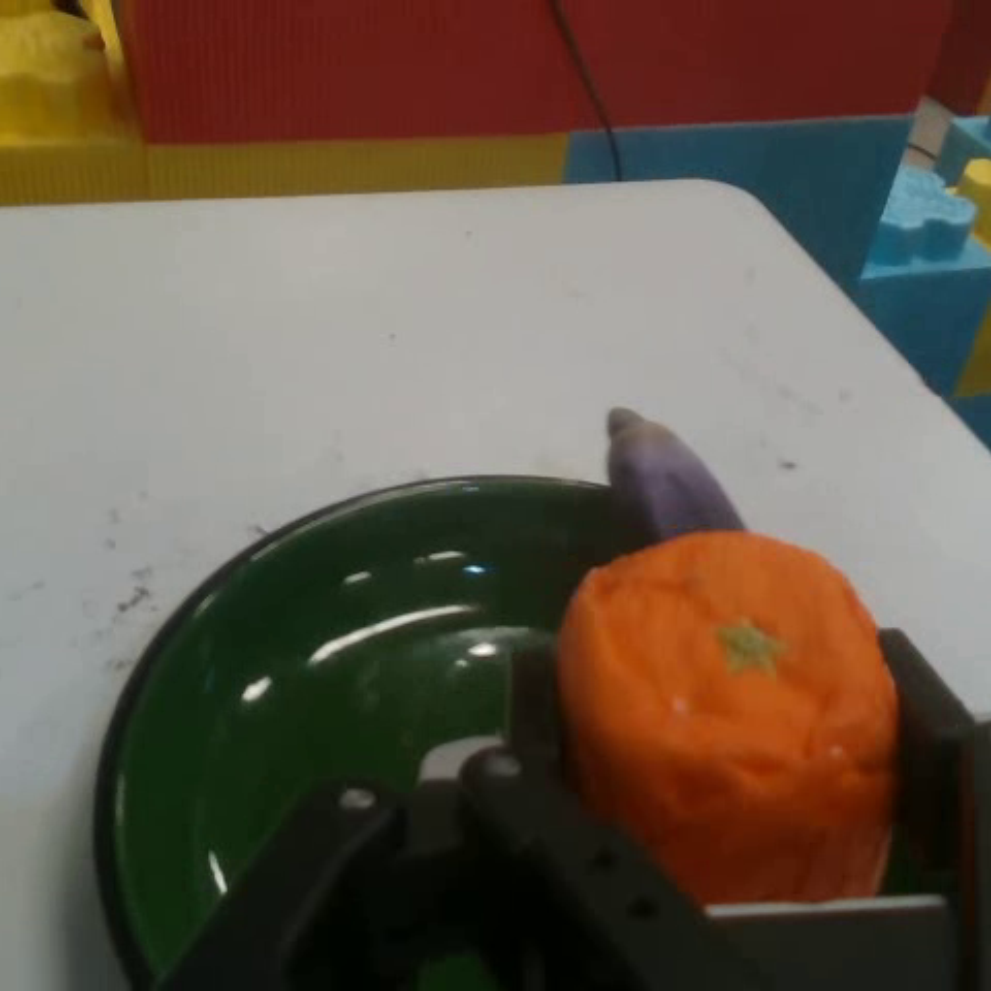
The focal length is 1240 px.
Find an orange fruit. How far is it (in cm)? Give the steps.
Position in the image: (729, 702)
Opposite edges: (566, 723), (898, 712)
Size in the image = sqrt((898 - 566)^2 + (723 - 712)^2) = 332 px
True size ≈ 4.2 cm
Depth = focal length * true size / size in the image = 1240 * 4.2 / 332 = 15.7 cm
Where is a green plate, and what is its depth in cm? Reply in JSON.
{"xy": [302, 702], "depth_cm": 36.5}
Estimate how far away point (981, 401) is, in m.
1.281
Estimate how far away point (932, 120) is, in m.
2.260
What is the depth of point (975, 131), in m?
1.406
